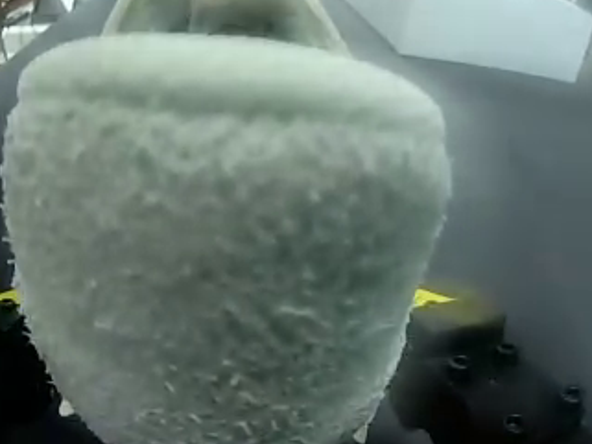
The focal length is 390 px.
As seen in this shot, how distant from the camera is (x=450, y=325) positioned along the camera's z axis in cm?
8.0

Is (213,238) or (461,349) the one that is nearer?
(213,238)

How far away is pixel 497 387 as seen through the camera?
0.067 metres

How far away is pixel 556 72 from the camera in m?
0.393

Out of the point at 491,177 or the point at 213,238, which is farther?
the point at 491,177

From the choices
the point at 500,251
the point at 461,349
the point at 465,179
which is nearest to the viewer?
the point at 461,349

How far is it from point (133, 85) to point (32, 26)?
206.3 centimetres

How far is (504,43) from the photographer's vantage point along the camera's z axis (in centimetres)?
35.4

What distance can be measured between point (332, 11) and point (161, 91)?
0.471 metres

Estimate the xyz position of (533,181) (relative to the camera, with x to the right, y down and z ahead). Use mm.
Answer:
(163, -17, 230)

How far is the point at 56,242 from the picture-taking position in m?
0.044

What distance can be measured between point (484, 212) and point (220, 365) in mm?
189

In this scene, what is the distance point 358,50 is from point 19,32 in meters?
1.899

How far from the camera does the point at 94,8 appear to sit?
36.7 cm

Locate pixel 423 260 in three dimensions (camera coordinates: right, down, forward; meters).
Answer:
(0.019, 0.006, 0.056)

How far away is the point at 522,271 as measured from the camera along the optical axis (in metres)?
0.174

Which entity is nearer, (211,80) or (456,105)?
(211,80)

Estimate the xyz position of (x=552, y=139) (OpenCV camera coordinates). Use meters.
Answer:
(0.225, -0.055, 0.280)

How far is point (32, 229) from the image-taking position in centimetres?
4.4

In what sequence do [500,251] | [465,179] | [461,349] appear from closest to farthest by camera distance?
[461,349] → [500,251] → [465,179]

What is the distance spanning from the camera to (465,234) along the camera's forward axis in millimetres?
187

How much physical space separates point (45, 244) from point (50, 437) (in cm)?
8.3

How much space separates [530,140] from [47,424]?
33.7 centimetres
